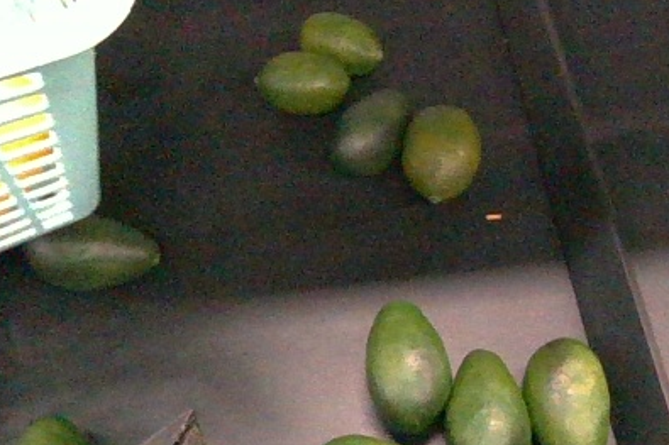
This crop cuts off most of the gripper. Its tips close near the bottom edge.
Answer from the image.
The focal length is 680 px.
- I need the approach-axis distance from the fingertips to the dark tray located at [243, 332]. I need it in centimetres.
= 31.4
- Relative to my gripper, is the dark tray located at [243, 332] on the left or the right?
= left
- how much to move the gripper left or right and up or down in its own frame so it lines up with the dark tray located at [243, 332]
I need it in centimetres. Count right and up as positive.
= (-13.0, -20.1)
